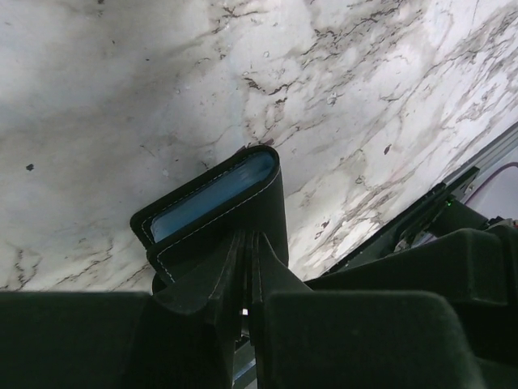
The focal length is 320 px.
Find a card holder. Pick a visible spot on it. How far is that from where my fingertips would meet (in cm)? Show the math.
Where the fingertips would meet: at (247, 238), depth ≈ 14.9 cm
Card holder: at (238, 194), depth ≈ 14.0 cm
Forward = object depth - fingertip depth = 14.0 - 14.9 = -0.9 cm
Right of the fingertips ≈ -0.4 cm
Down from the fingertips ≈ -2.0 cm
Distance = √(forward² + right² + down²) = √((-0.9)² + (-0.4)² + (-2.0)²) = 2.2 cm
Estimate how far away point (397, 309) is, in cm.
3.2
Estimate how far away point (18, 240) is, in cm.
11.1
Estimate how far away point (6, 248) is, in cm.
11.0
